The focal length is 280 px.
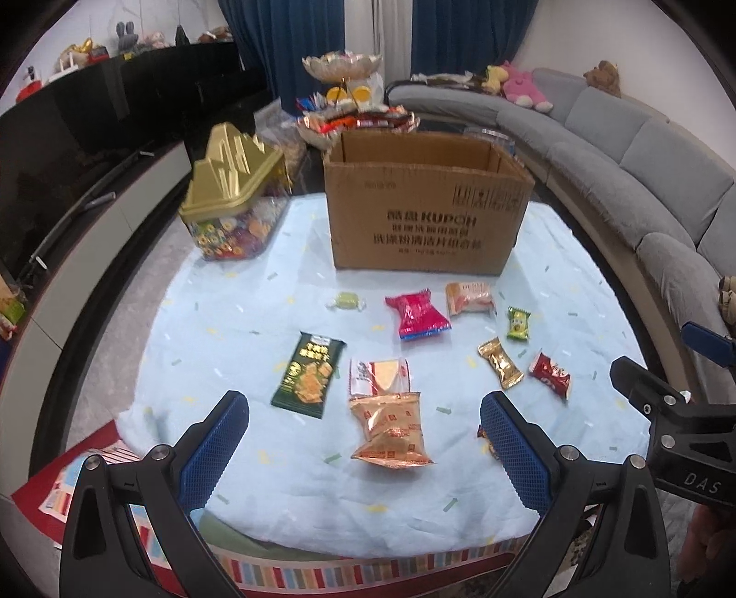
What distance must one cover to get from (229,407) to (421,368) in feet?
0.734

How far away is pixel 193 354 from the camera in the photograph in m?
0.299

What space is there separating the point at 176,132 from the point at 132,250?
833mm

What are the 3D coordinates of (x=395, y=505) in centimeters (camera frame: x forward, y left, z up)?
(20.0, -2.7, -16.5)

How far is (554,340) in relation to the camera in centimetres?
29.7

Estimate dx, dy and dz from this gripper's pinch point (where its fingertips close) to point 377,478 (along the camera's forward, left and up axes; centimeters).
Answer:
(8.7, -1.2, -11.1)

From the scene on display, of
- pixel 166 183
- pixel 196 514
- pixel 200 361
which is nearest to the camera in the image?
pixel 196 514

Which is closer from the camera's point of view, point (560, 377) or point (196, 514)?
point (196, 514)

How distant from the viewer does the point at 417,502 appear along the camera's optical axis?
0.659 ft

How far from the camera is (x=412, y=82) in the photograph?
1.643 meters

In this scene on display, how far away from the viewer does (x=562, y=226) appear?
44.8cm

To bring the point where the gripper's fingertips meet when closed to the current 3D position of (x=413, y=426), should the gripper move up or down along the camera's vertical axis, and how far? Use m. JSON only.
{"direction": "down", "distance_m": 0.059}

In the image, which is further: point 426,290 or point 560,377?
point 426,290

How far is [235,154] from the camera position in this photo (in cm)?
33.9

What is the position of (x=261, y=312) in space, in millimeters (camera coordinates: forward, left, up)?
(336, 129, 0)

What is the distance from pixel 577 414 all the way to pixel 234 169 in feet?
1.775

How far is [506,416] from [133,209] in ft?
4.941

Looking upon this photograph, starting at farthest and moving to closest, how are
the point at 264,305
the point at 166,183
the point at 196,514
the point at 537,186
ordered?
1. the point at 537,186
2. the point at 166,183
3. the point at 264,305
4. the point at 196,514

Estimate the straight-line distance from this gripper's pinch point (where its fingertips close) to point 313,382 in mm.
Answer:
150

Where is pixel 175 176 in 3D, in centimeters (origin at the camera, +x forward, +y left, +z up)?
(121.2, 107.9, 77.7)

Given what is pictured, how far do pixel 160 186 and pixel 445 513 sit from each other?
1.696 meters

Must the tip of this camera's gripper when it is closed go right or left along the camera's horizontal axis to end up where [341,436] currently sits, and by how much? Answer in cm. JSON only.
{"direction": "left", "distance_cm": 2.2}

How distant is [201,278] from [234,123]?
1861 millimetres

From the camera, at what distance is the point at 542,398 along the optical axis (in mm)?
252

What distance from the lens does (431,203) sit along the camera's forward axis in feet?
0.933

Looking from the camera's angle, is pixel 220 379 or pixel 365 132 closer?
pixel 220 379

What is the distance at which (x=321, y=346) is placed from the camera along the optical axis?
29.3 cm
